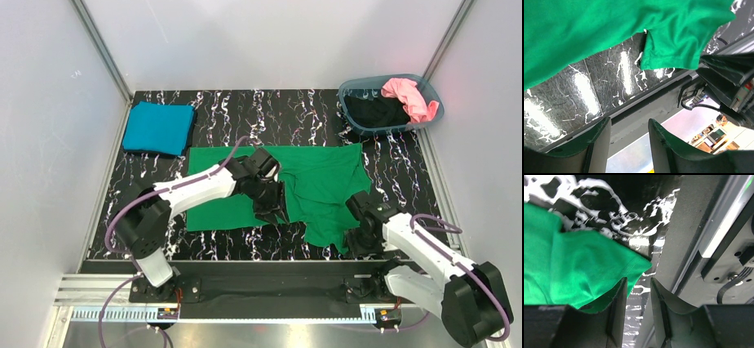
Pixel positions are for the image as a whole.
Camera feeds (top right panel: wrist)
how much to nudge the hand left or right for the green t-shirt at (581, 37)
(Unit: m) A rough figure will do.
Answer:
0.04 to the left
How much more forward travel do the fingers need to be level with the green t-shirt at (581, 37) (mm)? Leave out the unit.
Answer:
56
